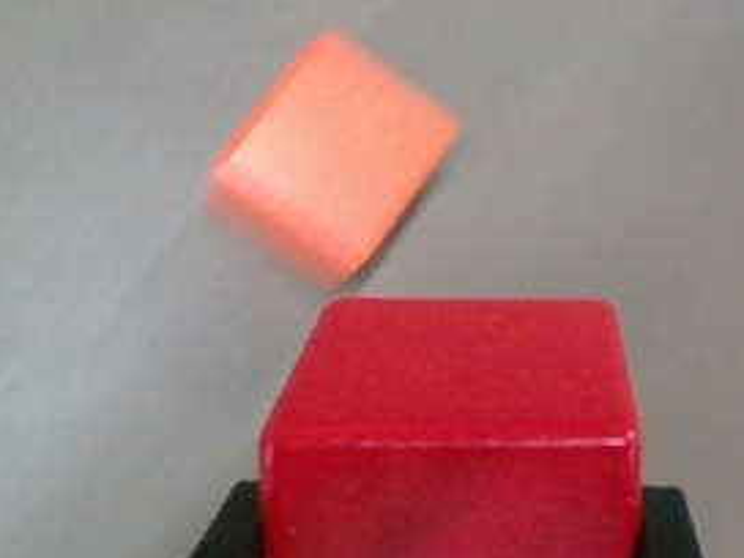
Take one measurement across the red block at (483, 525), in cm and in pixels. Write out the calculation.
Actual span ≈ 4.9 cm
Endpoints: (266, 525), (638, 525)
Apparent span = 638 - 266 = 372 px
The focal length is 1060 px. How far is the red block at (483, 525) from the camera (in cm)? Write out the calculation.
Distance from the camera = focal length * actual span / apparent span = 1060 * 4.9 / 372 = 14.0 cm
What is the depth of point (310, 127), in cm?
30.4
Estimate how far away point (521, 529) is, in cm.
14.0
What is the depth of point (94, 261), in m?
0.314
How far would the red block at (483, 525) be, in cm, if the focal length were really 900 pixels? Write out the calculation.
Distance from the camera = focal length * actual span / apparent span = 900 * 4.9 / 372 = 11.9 cm
